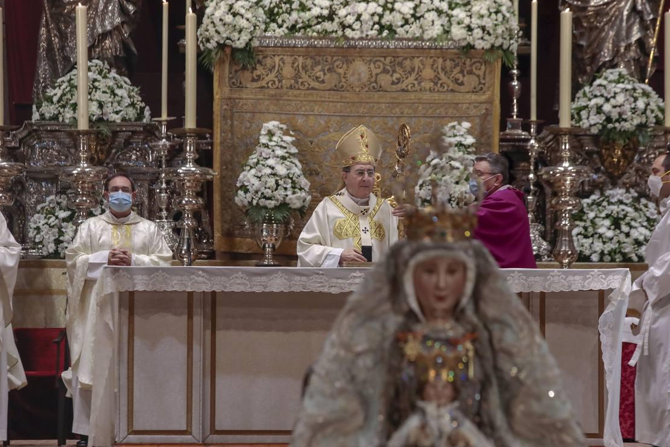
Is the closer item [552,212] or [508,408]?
[508,408]

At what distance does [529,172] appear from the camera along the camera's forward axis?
19.2m

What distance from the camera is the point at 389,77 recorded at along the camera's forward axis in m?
19.2

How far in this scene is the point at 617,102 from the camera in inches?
738

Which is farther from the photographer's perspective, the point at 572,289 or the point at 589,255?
the point at 589,255

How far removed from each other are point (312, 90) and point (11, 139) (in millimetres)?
2458

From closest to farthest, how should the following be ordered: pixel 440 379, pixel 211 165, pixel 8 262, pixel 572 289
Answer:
pixel 440 379 → pixel 572 289 → pixel 8 262 → pixel 211 165

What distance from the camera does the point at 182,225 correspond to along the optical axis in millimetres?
14709

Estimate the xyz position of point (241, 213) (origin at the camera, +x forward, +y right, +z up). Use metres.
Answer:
(18.93, -0.72, 0.08)

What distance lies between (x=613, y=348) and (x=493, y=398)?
20.1ft

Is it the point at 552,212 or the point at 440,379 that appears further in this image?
the point at 552,212

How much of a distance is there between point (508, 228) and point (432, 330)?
6.92 m

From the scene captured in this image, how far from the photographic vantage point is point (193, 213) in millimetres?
19429

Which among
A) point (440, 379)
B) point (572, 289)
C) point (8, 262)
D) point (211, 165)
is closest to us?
point (440, 379)

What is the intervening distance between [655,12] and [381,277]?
1242 cm

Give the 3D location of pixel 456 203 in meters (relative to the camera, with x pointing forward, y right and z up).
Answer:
(11.51, 0.58, 0.10)

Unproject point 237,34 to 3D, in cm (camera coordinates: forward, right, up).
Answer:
(1847, -74, 143)

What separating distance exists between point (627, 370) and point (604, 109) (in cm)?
218

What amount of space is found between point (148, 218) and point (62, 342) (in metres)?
1.44

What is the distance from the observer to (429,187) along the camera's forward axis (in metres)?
16.2

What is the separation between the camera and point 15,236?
63.4 ft

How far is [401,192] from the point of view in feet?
31.6

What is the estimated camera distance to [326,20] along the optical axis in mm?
18825
